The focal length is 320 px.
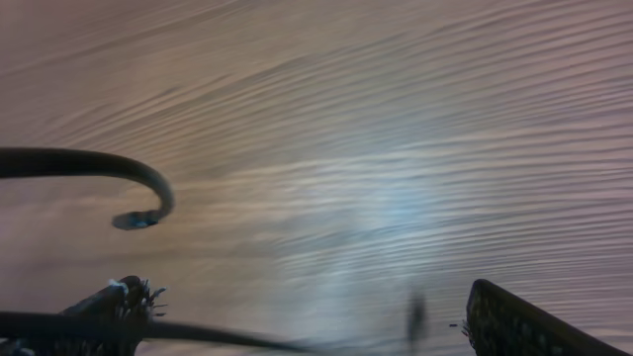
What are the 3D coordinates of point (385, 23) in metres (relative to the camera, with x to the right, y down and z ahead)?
(0.075, -0.161, 0.335)

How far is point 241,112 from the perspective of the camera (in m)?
0.354

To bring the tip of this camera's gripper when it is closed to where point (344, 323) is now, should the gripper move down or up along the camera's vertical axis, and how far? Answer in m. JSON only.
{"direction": "down", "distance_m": 0.094}

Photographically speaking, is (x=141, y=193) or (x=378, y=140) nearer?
(x=378, y=140)

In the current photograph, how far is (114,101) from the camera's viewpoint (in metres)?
0.406

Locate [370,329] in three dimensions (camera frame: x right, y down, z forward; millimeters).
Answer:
(49, 132, 274)

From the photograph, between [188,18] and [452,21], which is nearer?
[452,21]

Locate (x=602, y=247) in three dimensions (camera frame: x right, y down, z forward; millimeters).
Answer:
(224, 55, 246)

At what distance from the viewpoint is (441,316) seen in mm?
263

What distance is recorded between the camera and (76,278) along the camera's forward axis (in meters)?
0.361

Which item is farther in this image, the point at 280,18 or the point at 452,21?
the point at 280,18

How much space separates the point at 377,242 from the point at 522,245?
117mm

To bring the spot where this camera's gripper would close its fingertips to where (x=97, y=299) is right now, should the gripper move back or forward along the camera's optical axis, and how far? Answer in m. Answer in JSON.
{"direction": "back", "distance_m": 0.021}

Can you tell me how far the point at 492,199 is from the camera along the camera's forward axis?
0.273m

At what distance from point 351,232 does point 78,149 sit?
0.360m

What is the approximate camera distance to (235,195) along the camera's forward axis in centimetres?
33.4

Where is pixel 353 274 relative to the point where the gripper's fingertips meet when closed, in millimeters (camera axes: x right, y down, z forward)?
(36, 53, 193)

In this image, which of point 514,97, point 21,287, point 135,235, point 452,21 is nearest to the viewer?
point 514,97

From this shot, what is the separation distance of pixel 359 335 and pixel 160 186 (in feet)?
0.853

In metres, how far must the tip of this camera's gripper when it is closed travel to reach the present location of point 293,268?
0.214

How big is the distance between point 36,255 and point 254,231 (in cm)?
28.5

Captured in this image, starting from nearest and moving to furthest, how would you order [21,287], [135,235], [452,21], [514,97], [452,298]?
1. [452,298]
2. [514,97]
3. [452,21]
4. [135,235]
5. [21,287]

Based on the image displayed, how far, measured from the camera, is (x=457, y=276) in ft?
0.875

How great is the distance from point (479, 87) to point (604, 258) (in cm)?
17.0

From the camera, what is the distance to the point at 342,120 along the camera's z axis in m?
0.323

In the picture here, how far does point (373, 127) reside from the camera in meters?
0.314

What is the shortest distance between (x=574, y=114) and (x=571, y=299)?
0.152 meters
